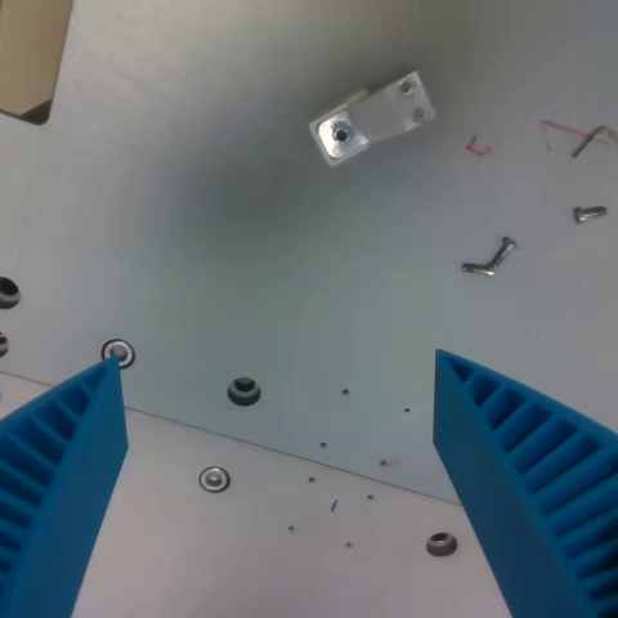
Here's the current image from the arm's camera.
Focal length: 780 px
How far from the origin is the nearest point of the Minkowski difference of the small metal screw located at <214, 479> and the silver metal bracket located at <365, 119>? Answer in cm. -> 18.4
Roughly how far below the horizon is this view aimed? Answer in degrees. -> 67
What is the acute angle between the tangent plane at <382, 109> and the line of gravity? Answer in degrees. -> 68
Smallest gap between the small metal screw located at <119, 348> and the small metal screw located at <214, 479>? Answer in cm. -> 7.6
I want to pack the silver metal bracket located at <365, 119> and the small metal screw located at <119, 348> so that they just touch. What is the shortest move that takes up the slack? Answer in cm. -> 14.1
